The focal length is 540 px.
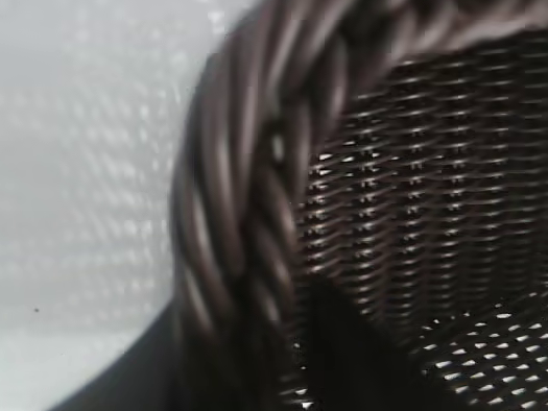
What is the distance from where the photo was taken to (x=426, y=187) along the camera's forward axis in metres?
0.193

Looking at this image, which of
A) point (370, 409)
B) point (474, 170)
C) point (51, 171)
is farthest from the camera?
point (474, 170)

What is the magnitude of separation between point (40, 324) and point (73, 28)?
3.65 inches

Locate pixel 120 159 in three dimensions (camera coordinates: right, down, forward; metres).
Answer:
(-0.046, -0.014, 0.160)

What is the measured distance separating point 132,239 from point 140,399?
105 millimetres

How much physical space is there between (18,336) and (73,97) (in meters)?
0.079

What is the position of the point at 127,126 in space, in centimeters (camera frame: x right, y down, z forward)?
(-4.3, -2.3, 15.7)

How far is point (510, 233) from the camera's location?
0.708ft

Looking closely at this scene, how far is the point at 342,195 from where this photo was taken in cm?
18.7

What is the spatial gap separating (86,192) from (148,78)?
0.039 m

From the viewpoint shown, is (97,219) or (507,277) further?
(507,277)

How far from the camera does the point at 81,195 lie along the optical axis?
16.0 cm

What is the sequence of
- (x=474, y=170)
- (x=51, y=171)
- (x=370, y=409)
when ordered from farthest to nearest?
(x=474, y=170)
(x=51, y=171)
(x=370, y=409)

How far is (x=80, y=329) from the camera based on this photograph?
178 millimetres

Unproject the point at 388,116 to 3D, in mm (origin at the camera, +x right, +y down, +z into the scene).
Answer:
(39, -30, 184)

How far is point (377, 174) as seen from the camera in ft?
0.615

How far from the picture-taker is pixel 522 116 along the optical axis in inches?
7.68

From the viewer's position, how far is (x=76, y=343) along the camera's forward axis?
180 mm

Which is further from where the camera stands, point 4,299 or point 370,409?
point 4,299

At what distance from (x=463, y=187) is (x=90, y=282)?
134mm

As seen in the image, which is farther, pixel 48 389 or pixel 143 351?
pixel 48 389

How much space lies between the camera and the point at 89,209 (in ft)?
0.534

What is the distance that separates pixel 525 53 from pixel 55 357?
0.188 metres
